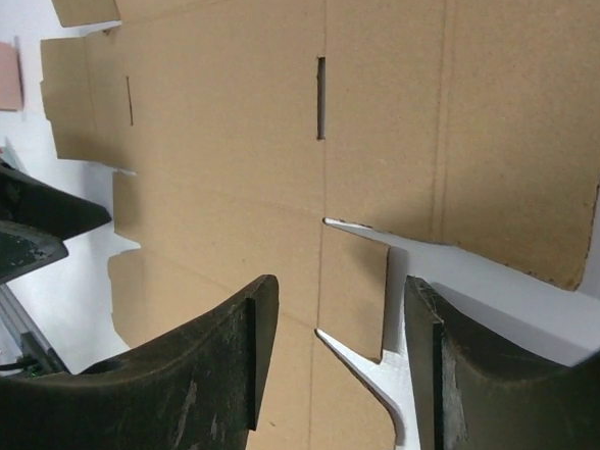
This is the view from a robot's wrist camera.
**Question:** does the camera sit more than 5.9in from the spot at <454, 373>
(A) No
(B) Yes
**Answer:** (A)

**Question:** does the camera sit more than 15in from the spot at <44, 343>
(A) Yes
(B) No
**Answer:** (A)

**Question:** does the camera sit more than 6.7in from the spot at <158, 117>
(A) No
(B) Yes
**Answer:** (B)

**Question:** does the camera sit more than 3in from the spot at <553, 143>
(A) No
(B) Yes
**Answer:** (B)

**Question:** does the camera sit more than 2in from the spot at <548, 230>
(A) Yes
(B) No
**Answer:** (A)

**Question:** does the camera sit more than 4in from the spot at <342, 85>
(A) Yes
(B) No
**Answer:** (A)

